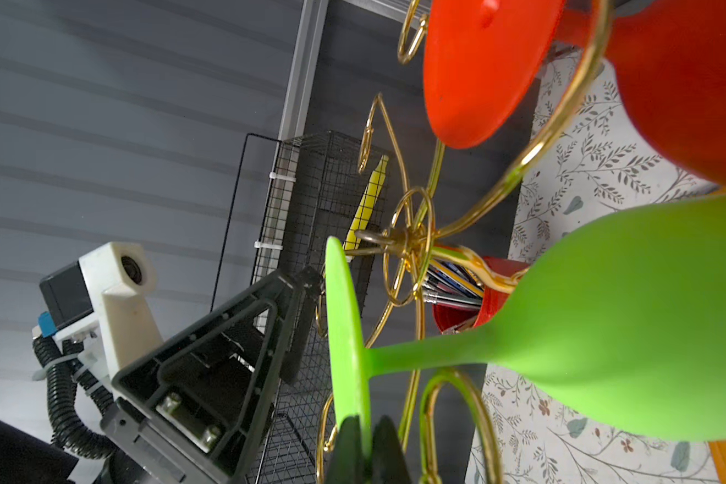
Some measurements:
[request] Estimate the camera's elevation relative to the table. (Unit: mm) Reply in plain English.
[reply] The camera is at 395 mm.
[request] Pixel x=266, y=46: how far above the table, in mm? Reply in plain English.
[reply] It's 417 mm up.
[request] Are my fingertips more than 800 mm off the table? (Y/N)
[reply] N.
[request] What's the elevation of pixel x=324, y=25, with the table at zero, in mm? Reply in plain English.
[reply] Its height is 347 mm.
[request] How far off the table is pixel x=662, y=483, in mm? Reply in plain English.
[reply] It's 0 mm up.
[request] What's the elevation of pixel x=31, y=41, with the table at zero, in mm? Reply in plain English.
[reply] It's 674 mm up.
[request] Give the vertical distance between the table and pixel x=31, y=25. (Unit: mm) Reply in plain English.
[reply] Its height is 676 mm.
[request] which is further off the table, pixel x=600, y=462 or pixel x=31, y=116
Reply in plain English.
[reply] It's pixel x=31, y=116.
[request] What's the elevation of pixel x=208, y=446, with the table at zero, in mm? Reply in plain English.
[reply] It's 396 mm up.
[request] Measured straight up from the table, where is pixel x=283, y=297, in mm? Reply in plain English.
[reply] Its height is 376 mm.
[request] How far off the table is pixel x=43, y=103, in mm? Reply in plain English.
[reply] It's 652 mm up.
